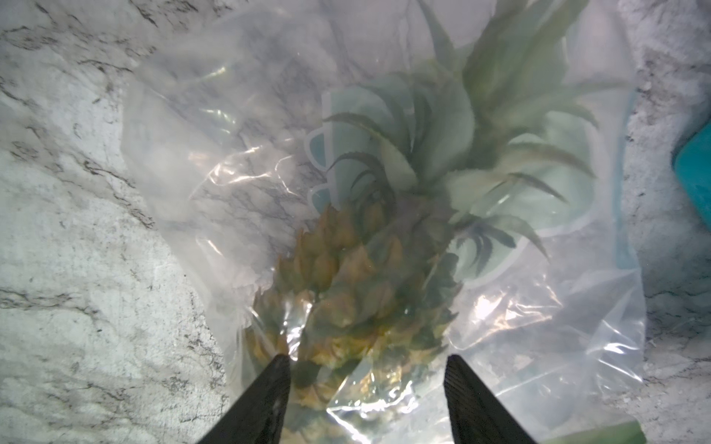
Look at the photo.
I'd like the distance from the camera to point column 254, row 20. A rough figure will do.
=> 14 cm
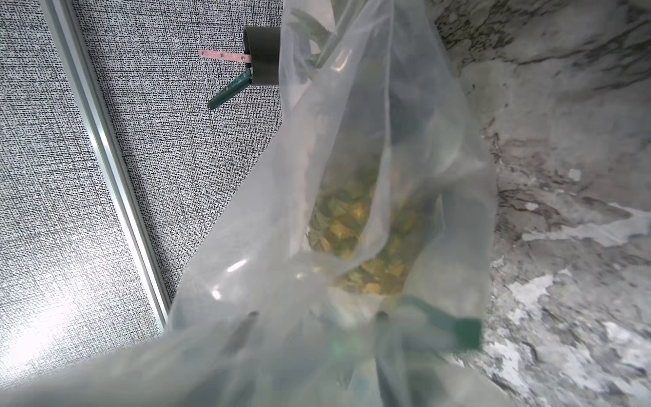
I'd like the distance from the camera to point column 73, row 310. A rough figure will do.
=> 54 cm
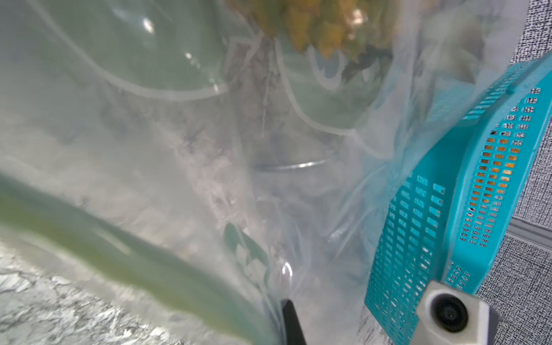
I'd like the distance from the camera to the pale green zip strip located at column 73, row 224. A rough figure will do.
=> 12 cm
